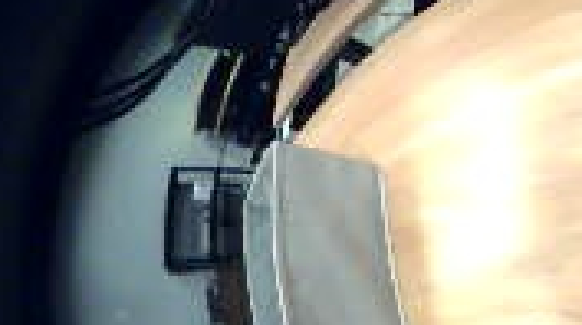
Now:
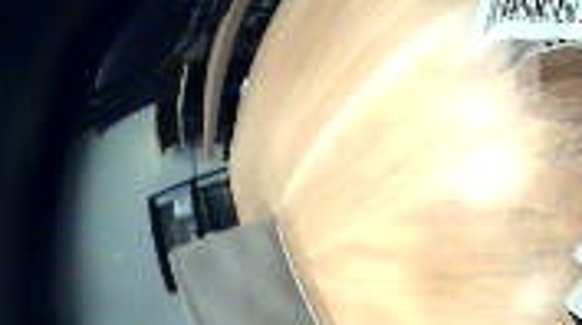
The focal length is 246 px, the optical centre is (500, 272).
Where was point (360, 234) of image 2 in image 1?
[519, 156]
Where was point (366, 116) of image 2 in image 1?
[550, 86]
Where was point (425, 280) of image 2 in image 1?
[581, 179]
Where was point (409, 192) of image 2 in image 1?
[581, 125]
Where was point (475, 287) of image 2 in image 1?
out of view
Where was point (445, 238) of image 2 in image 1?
out of view
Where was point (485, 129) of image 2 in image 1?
out of view
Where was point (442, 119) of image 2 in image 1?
out of view
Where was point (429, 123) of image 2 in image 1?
out of view
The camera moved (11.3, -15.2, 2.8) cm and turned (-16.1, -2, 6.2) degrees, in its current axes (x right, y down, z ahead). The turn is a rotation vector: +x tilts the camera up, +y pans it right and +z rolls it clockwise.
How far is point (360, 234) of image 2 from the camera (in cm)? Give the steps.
Match in image 1: (519, 156)
Lens distortion: too large to triangulate
Estimated depth ≈ 16.3 cm
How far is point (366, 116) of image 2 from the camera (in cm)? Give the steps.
Match in image 1: (550, 86)
Lens distortion: too large to triangulate
Estimated depth ≈ 11.9 cm
